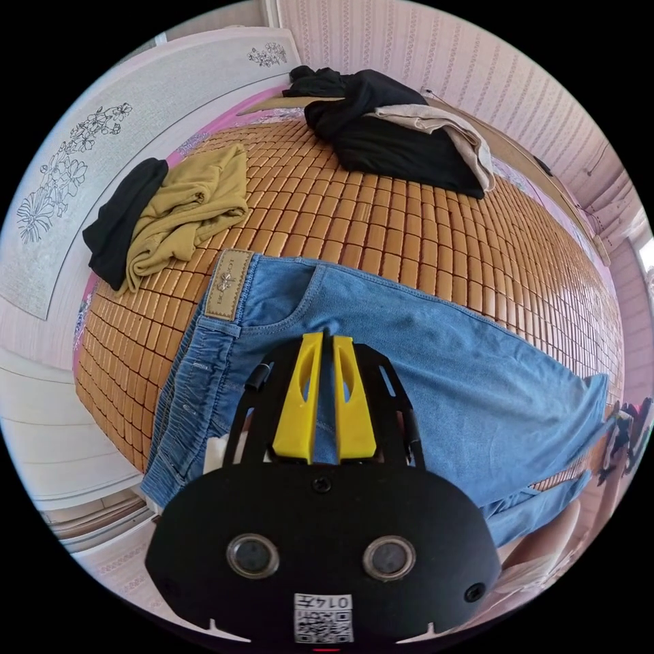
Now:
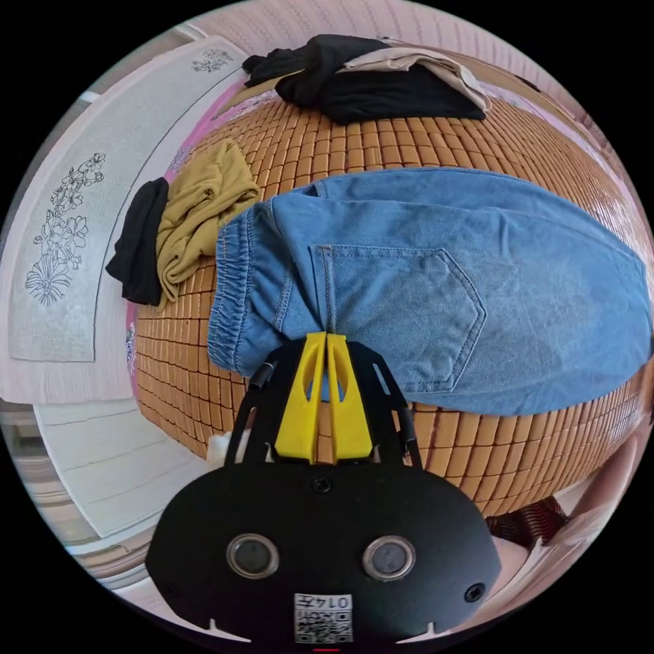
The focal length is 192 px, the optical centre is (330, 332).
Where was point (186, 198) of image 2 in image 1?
[177, 193]
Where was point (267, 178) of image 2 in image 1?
[258, 201]
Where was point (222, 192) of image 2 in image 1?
[212, 200]
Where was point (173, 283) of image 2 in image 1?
[137, 275]
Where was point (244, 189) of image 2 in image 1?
[233, 205]
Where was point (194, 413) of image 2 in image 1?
[126, 412]
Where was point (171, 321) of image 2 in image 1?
[125, 311]
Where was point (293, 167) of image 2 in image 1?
[286, 199]
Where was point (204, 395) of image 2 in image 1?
[140, 399]
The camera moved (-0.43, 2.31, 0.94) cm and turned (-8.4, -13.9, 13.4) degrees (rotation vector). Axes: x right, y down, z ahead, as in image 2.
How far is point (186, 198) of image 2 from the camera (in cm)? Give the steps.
Match in image 1: (177, 193)
Lens distortion: too large to triangulate
Estimated depth ≈ 19.9 cm
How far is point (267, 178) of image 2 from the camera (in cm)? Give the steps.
Match in image 1: (258, 201)
Lens distortion: too large to triangulate
Estimated depth ≈ 23.6 cm
